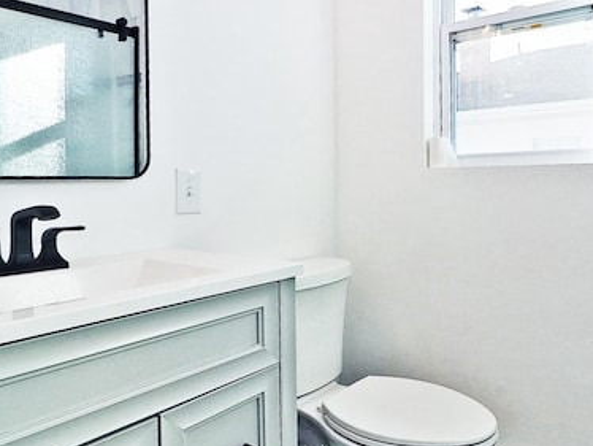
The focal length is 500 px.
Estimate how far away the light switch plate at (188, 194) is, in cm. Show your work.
Edges: (188, 169), (188, 215)
True size ≈ 12.7 cm
Size in pixels = 215 - 169 = 46 px
Depth = focal length * true size / size in pixels = 500 * 12.7 / 46 = 138.0 cm
